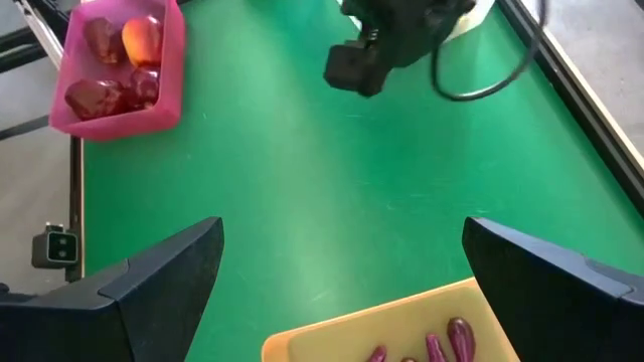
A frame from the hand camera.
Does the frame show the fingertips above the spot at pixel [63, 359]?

Yes.

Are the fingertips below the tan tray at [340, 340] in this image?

No.

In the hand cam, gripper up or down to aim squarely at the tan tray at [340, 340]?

Down.

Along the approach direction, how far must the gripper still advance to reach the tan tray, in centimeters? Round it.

Around 20 centimetres.

